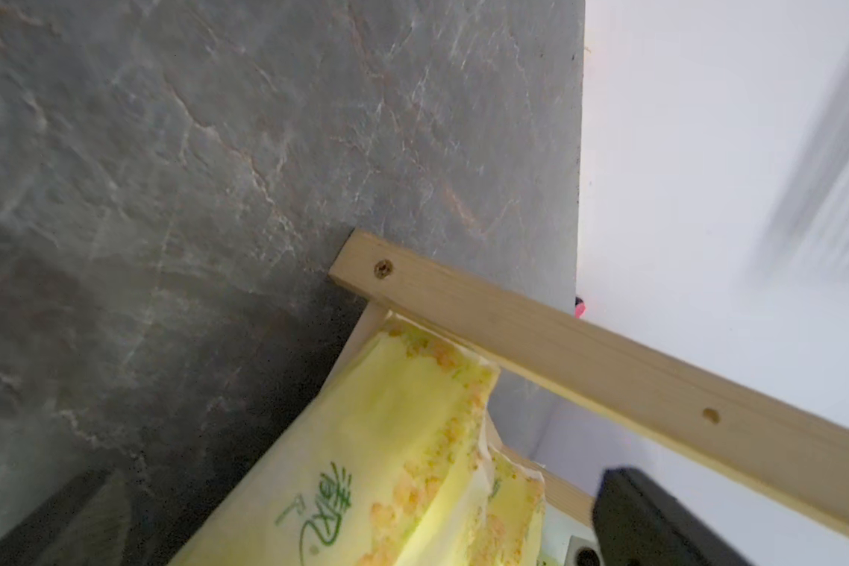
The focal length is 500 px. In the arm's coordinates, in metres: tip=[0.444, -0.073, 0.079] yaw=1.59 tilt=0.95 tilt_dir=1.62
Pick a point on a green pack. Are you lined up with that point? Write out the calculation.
Green pack: pixel (325, 529)
Spot straight below the gripper: (153, 359)
Offset right in the picture ~ 0.005 m
Offset up in the picture ~ -0.026 m
Picture right, in the arm's axes = (cos(yaw), sin(yaw)) = (cos(1.59), sin(1.59)) = (-0.019, 1.000)
Picture up, in the arm's axes = (-sin(yaw), cos(yaw)) = (-1.000, -0.019)
Move = offset right * picture right + offset up * picture up = 0.005 * (-0.019, 1.000) + (-0.026) * (-1.000, -0.019) = (0.026, 0.005) m
Goal = tip + move = (0.444, -0.073) + (0.026, 0.005) = (0.470, -0.068) m
Length of the move = sqrt(0.026**2 + 0.005**2) = 0.026 m
Lined up (within 0.02 m)? 0.026 >= 0.02, so no
